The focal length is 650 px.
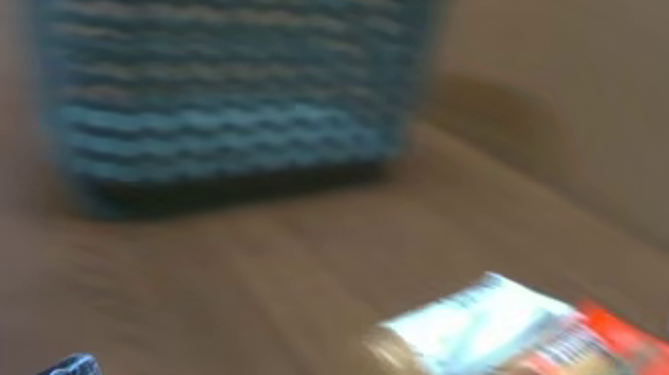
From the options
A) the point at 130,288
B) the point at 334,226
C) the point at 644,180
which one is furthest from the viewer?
the point at 644,180

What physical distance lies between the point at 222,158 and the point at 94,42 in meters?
0.152

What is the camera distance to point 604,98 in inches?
28.95

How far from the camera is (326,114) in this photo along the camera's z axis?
640mm

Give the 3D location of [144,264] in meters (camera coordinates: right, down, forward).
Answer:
(-0.143, 0.058, 0.524)

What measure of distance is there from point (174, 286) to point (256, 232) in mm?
111

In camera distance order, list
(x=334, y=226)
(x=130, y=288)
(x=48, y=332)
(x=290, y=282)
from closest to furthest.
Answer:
(x=48, y=332)
(x=130, y=288)
(x=290, y=282)
(x=334, y=226)

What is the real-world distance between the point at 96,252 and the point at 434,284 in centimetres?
27.2

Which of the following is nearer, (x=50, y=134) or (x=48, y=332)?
(x=48, y=332)

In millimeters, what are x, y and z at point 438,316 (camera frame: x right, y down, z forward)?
(68, 84, 422)

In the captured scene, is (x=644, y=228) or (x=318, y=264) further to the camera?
(x=644, y=228)

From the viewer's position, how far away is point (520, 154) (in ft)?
2.816

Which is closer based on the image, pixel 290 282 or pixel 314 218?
pixel 290 282

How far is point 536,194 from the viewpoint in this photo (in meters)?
0.791

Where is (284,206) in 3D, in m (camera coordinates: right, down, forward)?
(-0.047, 0.018, 0.654)

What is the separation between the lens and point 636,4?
2.256 ft

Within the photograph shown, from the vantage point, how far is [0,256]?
50.7 cm

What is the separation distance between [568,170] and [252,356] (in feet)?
1.682

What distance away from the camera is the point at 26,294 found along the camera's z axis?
471mm

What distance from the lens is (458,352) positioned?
414 millimetres

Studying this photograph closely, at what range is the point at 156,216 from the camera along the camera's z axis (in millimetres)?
599

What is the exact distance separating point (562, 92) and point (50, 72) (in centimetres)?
57.1

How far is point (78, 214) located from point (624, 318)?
0.479m
